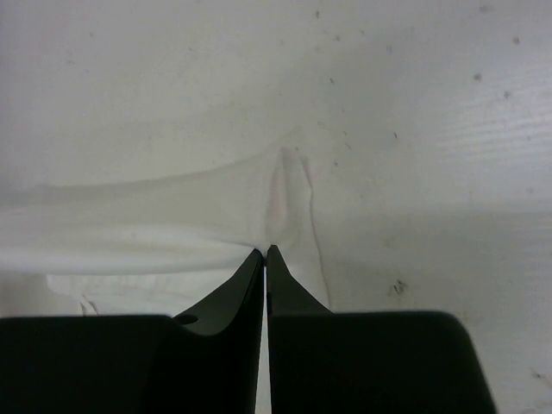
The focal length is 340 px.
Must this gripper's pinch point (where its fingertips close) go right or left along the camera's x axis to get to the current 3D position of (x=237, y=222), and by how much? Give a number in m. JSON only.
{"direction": "left", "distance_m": 0.022}

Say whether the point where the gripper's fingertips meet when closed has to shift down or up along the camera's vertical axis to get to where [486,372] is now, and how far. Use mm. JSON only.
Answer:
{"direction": "down", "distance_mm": 58}

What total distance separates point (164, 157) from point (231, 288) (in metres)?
0.198

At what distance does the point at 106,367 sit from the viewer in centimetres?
3.1

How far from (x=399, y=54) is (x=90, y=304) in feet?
1.138

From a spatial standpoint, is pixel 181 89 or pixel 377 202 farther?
pixel 181 89

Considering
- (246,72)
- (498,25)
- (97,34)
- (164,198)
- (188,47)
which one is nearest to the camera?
(498,25)

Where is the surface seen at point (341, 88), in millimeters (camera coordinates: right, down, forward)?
(36, -68, 188)

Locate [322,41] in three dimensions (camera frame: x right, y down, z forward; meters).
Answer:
(0.025, -0.096, 0.192)

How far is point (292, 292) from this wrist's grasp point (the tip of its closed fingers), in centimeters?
5.7

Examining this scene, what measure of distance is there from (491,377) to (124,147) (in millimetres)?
302

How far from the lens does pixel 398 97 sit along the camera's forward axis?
17.2 cm

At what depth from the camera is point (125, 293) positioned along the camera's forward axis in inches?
12.05

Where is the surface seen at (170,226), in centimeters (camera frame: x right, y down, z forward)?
(-8.5, 1.3, 27.0)

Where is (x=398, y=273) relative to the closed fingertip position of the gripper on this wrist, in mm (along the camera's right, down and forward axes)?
(69, 14, 29)

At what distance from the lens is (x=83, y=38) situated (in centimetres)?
31.8

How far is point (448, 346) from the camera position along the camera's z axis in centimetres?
3.1

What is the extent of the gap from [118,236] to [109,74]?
0.145 meters

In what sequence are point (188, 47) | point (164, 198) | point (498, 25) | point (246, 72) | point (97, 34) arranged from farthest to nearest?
point (97, 34)
point (164, 198)
point (188, 47)
point (246, 72)
point (498, 25)

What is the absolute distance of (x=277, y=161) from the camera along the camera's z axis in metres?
0.213

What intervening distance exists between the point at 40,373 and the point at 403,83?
7.17 inches

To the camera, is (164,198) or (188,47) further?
(164,198)

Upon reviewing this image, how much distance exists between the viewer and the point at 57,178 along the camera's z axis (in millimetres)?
360

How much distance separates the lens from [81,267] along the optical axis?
0.336 metres

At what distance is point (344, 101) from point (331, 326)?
173 millimetres

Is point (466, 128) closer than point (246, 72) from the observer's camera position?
Yes

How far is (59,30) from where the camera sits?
33.8 cm
